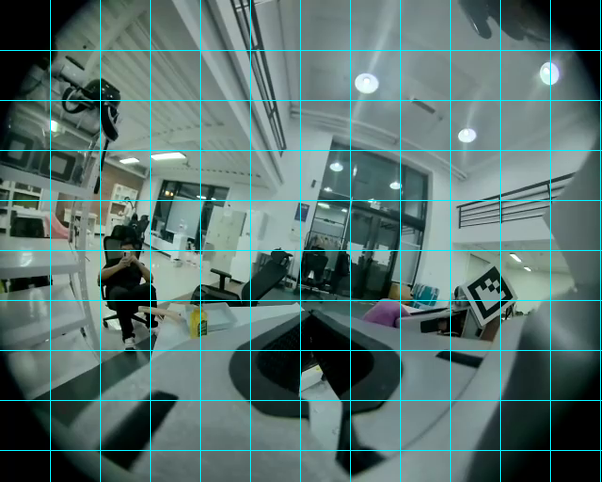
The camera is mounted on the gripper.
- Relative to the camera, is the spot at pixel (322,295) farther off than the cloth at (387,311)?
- Yes.
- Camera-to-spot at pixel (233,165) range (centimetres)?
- About 302 centimetres.
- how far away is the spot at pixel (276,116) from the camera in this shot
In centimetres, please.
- About 238 centimetres.
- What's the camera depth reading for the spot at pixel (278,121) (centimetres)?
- About 259 centimetres.
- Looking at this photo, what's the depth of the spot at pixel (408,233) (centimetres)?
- About 385 centimetres.
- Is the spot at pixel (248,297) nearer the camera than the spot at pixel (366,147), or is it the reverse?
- The spot at pixel (248,297).
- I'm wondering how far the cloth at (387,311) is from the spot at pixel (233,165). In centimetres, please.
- About 396 centimetres.
